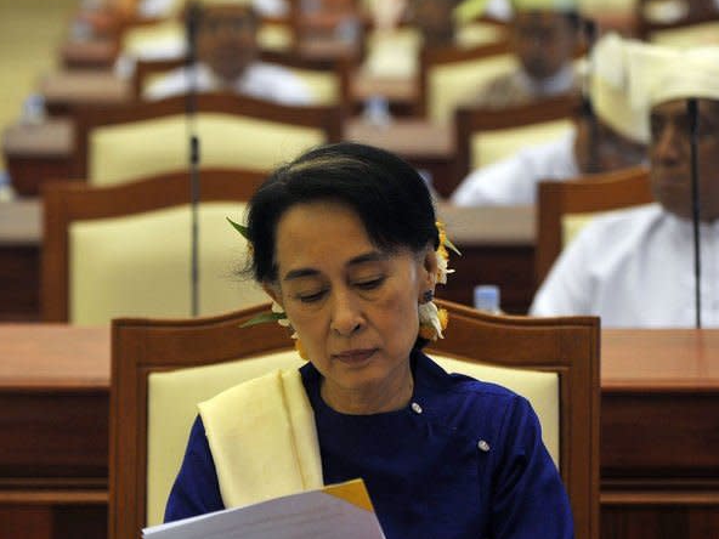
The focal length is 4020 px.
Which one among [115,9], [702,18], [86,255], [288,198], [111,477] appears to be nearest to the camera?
[288,198]

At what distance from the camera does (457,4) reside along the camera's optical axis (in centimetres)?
1612

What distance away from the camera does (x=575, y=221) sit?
779 centimetres

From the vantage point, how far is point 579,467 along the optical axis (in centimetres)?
503

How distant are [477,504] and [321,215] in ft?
1.30

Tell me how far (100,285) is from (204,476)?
3.18 m

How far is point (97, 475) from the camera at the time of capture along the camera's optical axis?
19.2 ft

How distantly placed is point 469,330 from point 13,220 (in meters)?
4.35

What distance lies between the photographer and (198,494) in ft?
14.2

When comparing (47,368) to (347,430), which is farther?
(47,368)

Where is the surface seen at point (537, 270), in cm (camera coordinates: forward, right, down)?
(789, 35, 0)

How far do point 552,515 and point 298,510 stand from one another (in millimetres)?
453

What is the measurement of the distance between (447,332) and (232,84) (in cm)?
809

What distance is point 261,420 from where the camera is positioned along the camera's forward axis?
4411 mm

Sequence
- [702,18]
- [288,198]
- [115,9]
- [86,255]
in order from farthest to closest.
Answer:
[115,9]
[702,18]
[86,255]
[288,198]

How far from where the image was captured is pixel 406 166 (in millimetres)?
4218

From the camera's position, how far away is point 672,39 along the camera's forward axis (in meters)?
15.3

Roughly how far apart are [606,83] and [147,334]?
4.06 meters

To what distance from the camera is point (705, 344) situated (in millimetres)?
6213

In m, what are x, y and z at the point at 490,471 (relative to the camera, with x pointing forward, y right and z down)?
(4.36, 0.14, 0.22)

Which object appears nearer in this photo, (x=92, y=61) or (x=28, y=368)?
(x=28, y=368)

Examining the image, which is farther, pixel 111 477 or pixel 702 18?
pixel 702 18

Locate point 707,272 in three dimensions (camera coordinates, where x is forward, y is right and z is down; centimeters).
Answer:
(765, 66, 1)
